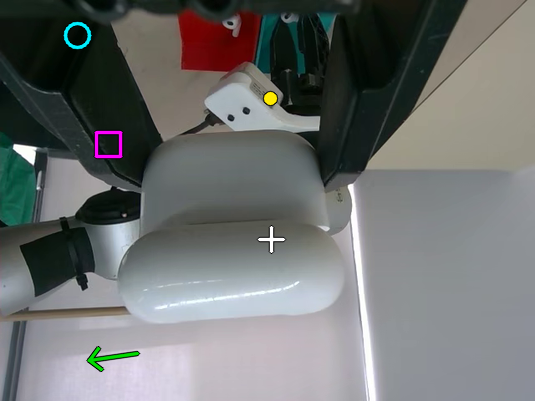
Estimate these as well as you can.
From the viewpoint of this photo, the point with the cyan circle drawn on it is 0.06 meters away.
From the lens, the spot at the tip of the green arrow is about 0.91 meters away.
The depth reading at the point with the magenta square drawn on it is 0.07 meters.
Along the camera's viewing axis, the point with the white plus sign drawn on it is 0.07 meters out.
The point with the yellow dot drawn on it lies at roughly 0.22 meters from the camera.
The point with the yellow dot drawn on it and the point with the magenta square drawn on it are 0.16 meters apart.
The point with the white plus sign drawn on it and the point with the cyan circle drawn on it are 0.06 meters apart.
